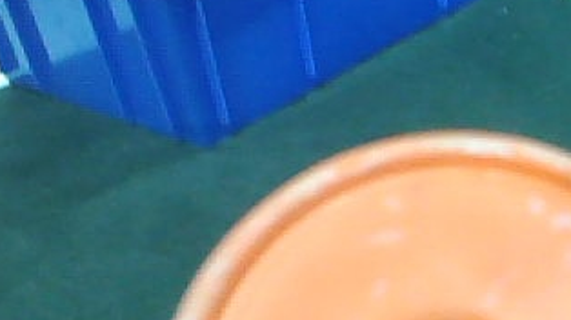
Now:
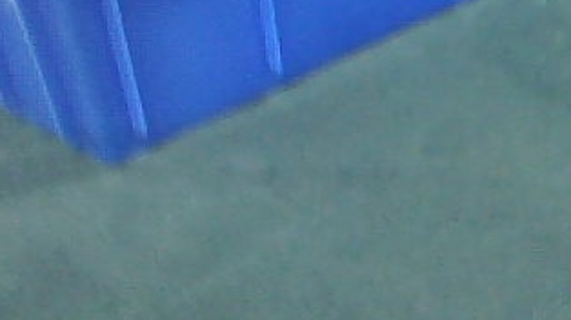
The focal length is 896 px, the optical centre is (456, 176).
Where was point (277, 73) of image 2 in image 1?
[312, 77]
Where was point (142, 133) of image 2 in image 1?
[226, 125]
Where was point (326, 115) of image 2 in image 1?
[350, 104]
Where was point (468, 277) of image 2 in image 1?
hidden
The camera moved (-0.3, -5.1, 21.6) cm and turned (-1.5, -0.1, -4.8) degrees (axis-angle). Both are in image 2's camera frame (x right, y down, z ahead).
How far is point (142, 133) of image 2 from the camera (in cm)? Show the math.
Same point in image 1: (226, 125)
Lens distortion: small
Without the rotation = (226, 125) rotated by (1.5, 0.1, 4.8) degrees = (233, 82)
Disparity in x = 233 − 142 = 91 px
Pixels from centre = 233 − 456 = -223 px
Depth = (focal length × move right − pixels from centre × move ahead) / disparity = (896 × (-0.3) − (-223) × 21.6) / 91 = (-268.8 − (-4816.8)) / 91 = 4548 / 91 = 50.0 cm
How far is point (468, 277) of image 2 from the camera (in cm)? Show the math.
Same point in image 1: hidden, so can't triangulate
Depth ≈ 41.4 cm
